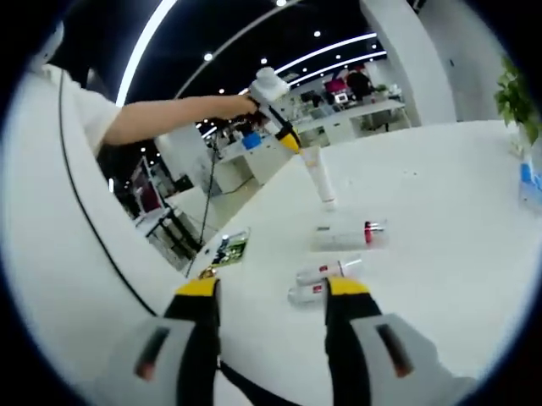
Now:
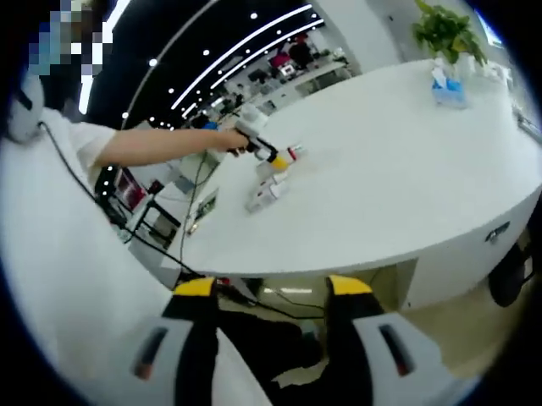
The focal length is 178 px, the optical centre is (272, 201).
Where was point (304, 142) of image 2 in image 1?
[379, 210]
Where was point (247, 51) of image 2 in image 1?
[304, 69]
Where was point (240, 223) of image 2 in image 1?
[277, 314]
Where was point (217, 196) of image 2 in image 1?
[247, 243]
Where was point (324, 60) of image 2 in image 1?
[380, 95]
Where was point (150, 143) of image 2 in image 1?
moved
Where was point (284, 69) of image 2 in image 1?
[337, 96]
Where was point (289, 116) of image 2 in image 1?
[351, 156]
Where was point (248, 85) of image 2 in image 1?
[299, 103]
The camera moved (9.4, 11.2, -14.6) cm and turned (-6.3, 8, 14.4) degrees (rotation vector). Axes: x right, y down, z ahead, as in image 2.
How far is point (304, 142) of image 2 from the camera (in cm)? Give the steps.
In image 1: (379, 210)
Lens distortion: too large to triangulate
Depth: about 54.8 cm
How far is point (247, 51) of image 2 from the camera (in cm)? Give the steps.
In image 1: (304, 69)
Lens distortion: too large to triangulate
Depth: about 419.9 cm
